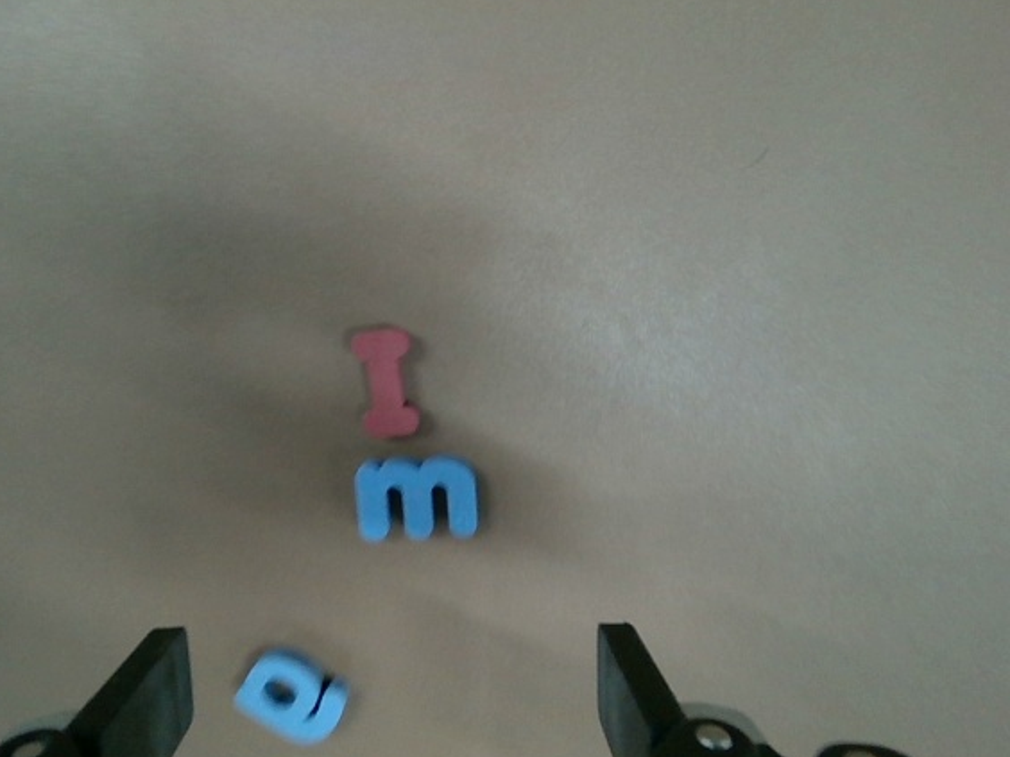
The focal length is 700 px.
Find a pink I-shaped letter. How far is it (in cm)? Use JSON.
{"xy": [391, 417], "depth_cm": 20.7}
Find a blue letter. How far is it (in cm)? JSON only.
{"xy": [443, 471], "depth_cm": 20.5}
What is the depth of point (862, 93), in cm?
19.2
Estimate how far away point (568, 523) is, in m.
0.219
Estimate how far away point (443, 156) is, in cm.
20.1
